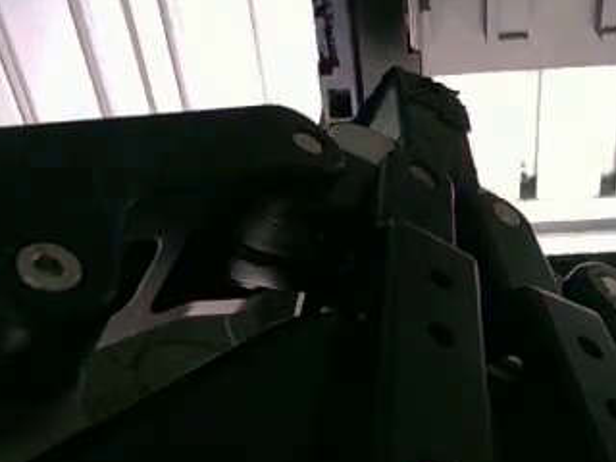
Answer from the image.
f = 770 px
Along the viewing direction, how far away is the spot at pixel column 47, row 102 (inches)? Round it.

15 inches

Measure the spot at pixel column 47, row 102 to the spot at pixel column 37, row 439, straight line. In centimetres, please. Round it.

33 centimetres

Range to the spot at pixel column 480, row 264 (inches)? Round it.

4 inches

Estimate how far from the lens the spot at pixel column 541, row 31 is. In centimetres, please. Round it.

31 centimetres

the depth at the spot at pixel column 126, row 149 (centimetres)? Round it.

9 centimetres

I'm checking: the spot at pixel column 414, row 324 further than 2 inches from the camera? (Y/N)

Y

